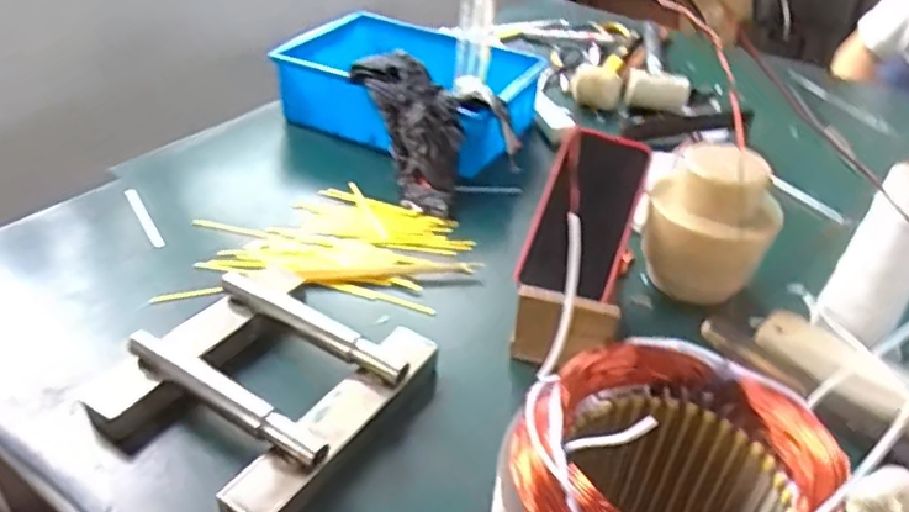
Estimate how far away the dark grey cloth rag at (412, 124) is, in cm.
78.4
